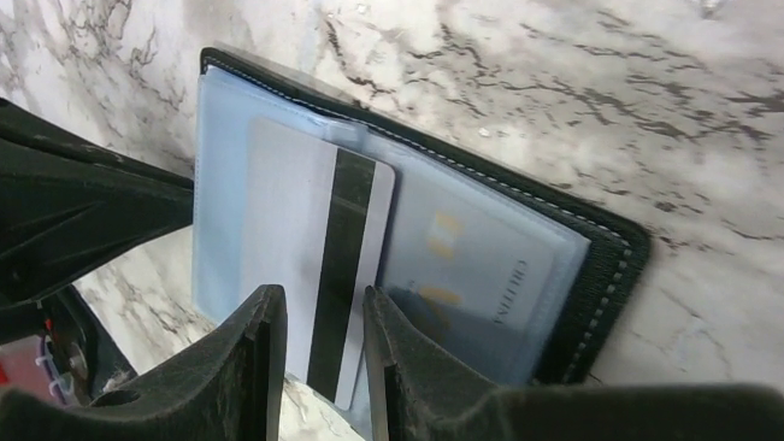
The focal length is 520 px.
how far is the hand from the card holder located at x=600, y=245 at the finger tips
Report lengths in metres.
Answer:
It's 0.07m.
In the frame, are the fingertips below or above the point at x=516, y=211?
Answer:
The fingertips appear below the point at x=516, y=211 in the frame.
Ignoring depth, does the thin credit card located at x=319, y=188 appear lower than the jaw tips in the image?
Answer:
No.
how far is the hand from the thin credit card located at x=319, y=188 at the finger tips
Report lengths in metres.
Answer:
It's 0.03m.
